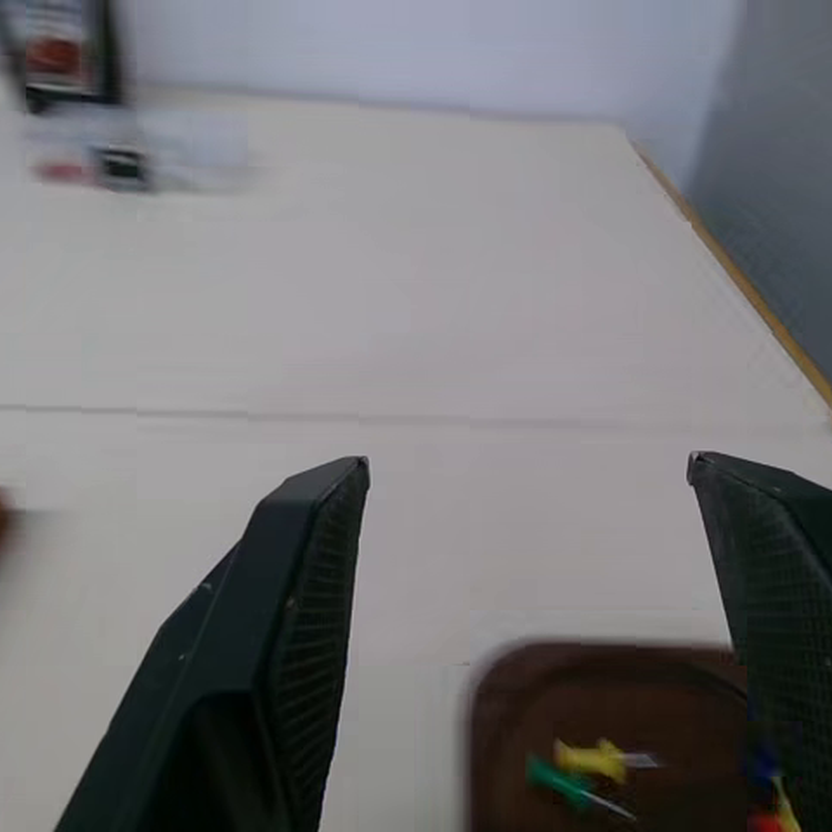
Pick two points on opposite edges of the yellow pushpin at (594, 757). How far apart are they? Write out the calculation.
Physical span ≈ 2.1 cm
Endpoints: (556, 748), (636, 767)
Apparent span = √((636 - 556)² + (767 - 748)²) = 82 px
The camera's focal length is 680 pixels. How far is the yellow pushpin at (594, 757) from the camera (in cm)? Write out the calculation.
Distance = focal length × physical span / apparent span = 680 × 2.1 / 82 = 17.4 cm
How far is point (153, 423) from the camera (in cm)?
25.8
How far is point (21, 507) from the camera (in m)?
0.216
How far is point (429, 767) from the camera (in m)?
0.167
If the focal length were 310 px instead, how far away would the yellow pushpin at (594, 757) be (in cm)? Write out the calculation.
Distance = focal length × physical span / apparent span = 310 × 2.1 / 82 = 7.9 cm
